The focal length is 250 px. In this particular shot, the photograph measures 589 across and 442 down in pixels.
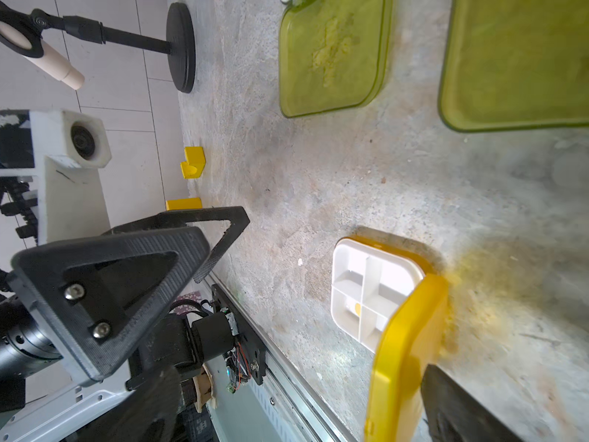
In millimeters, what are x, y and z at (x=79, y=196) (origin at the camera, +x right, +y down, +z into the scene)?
(-145, -15, 169)

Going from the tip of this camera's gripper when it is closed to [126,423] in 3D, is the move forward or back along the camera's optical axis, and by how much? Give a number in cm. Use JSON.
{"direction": "back", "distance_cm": 3.0}

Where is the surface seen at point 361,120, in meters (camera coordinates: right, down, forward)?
(0.044, -0.060, 0.166)

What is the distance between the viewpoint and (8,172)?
5.84 inches

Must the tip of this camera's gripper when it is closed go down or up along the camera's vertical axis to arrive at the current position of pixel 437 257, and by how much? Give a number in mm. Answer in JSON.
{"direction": "up", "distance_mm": 36}

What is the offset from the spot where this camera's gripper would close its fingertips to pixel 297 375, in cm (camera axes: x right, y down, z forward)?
(0.3, 11.3, 19.0)

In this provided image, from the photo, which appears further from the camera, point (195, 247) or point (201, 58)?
point (201, 58)

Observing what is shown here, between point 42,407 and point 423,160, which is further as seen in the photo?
point 42,407

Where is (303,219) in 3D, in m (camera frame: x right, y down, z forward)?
(0.008, 0.000, 0.233)

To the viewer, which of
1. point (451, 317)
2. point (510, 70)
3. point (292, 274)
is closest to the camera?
point (510, 70)

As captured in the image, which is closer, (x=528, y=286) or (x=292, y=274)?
(x=528, y=286)

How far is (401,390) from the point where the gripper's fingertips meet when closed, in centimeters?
4.3

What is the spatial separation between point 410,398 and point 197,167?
0.45 m

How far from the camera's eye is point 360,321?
0.18 m

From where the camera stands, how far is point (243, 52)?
0.28 metres

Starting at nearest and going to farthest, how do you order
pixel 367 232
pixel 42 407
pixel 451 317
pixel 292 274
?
1. pixel 451 317
2. pixel 367 232
3. pixel 292 274
4. pixel 42 407

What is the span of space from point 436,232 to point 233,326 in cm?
35.4

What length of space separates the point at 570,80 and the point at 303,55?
160 millimetres

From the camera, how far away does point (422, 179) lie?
13.7cm

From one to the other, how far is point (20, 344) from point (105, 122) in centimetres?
51.0

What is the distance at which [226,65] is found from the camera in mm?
320

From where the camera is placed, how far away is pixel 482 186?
0.12m

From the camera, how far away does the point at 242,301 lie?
0.40 meters

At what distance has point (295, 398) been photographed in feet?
0.96

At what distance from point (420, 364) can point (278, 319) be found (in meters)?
0.21

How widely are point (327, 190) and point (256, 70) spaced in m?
0.15

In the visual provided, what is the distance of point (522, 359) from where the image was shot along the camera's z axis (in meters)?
0.11
